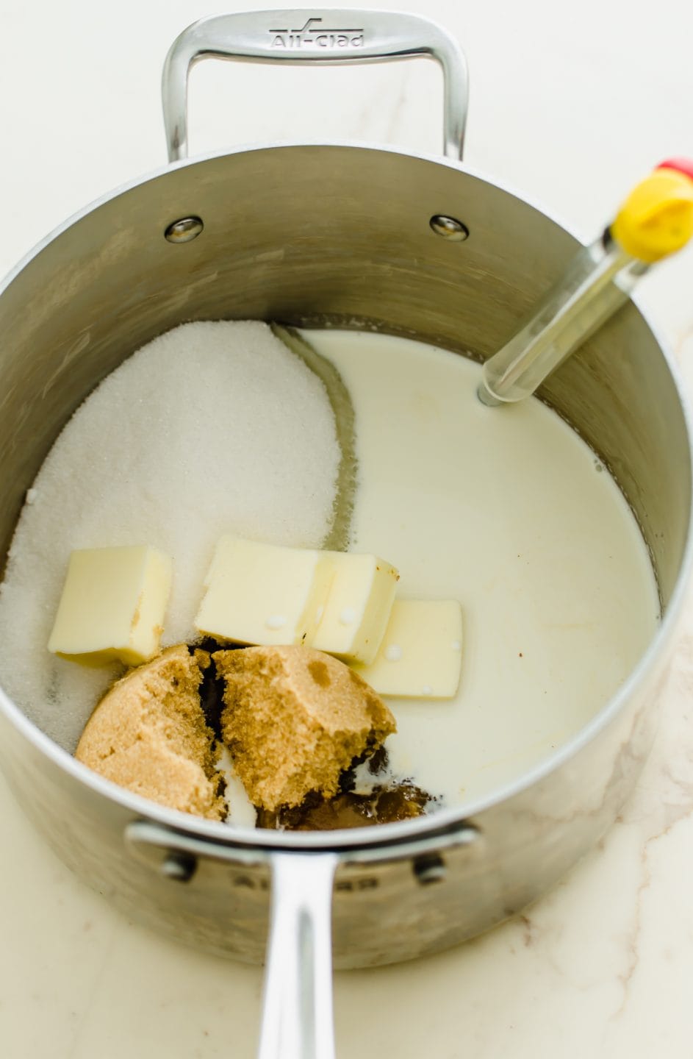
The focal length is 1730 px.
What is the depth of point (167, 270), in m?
0.592
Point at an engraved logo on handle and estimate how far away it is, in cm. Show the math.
Position in the image: (317, 36)
Endpoints: (272, 36), (363, 36)
Size in the image = 363 - 272 = 91 px
Real size ≈ 2.9 cm
Depth = focal length * real size / size in the image = 1730 * 2.9 / 91 = 55.1 cm
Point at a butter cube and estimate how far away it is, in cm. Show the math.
Position in the image: (264, 593)
Endpoints: (202, 601), (329, 586)
Size in the image = sqrt((329 - 202)^2 + (601 - 586)^2) = 128 px
Real size ≈ 4.2 cm
Depth = focal length * real size / size in the image = 1730 * 4.2 / 128 = 56.8 cm
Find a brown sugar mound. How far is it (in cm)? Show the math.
Position in the image: (295, 720)
Endpoints: (217, 671), (370, 752)
Size in the image = sqrt((370 - 217)^2 + (752 - 671)^2) = 173 px
Real size ≈ 5.4 cm
Depth = focal length * real size / size in the image = 1730 * 5.4 / 173 = 54.0 cm
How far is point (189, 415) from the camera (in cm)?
60.6
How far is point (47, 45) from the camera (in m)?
0.682
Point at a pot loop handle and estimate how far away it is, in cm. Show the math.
Position in the image: (313, 48)
Endpoints: (167, 57), (464, 53)
Size in the image = sqrt((464 - 167)^2 + (57 - 53)^2) = 297 px
Real size ≈ 9.4 cm
Depth = focal length * real size / size in the image = 1730 * 9.4 / 297 = 54.8 cm
